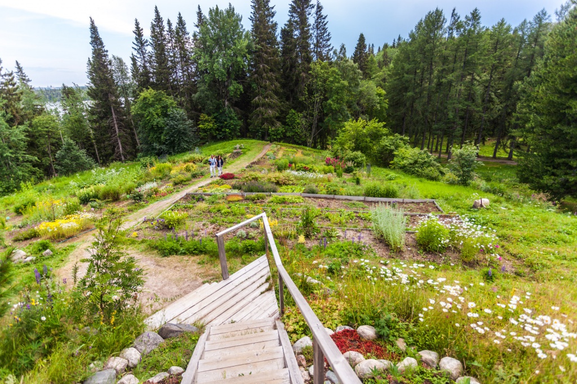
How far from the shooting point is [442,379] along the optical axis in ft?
8.21

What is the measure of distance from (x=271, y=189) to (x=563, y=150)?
18.1 m

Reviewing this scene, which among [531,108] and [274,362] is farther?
[531,108]

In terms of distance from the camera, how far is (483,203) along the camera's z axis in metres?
10.5

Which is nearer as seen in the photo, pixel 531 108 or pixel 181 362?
pixel 181 362

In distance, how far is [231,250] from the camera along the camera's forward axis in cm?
680

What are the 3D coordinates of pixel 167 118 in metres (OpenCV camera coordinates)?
(-12.71, -7.70, 27.09)

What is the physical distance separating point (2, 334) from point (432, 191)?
587 inches

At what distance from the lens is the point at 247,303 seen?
181 inches

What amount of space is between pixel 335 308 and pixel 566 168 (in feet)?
66.7

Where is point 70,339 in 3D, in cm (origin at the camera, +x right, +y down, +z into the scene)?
(-242, 164, 288)

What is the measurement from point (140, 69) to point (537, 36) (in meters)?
47.5

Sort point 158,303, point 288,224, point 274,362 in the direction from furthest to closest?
point 288,224, point 158,303, point 274,362

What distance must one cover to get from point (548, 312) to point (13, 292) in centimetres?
599

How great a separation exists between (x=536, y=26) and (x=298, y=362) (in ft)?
133

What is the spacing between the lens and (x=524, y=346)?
262cm

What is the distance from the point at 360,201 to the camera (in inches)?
439

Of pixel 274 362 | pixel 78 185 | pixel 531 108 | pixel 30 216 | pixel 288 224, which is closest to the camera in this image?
pixel 274 362

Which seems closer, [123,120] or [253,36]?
[253,36]

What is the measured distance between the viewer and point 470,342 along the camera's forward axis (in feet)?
9.04

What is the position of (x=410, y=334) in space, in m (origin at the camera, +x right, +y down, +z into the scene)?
(1.54, 1.80, 3.27)

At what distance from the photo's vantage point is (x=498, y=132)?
3309 centimetres

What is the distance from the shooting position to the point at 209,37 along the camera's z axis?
93.6ft
